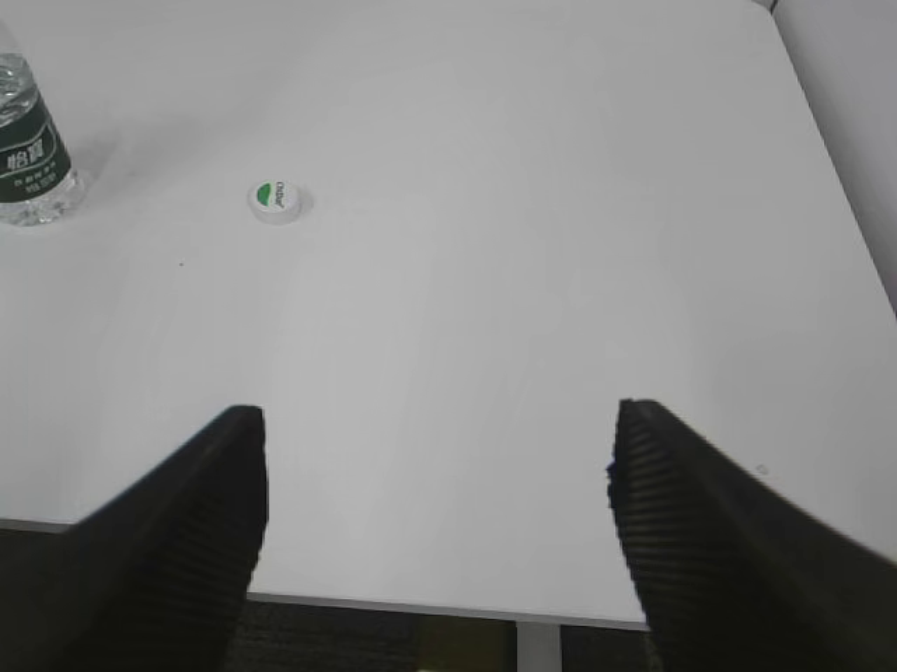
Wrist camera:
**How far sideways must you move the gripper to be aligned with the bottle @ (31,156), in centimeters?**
My estimate is 23.4 centimeters to the left.

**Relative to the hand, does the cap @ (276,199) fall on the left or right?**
Pretty sure it's left.

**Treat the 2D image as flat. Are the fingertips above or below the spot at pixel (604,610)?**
In the 2D image, the fingertips are above the spot at pixel (604,610).

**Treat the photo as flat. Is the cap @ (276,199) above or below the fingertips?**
The cap @ (276,199) appears above the fingertips in the photo.

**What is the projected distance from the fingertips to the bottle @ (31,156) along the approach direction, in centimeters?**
31.0 centimeters from the fingertips.

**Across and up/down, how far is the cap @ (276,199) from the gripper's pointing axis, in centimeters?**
It's 10.6 centimeters to the left and 5.0 centimeters down.

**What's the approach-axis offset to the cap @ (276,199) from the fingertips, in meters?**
I'd say 0.355 meters.

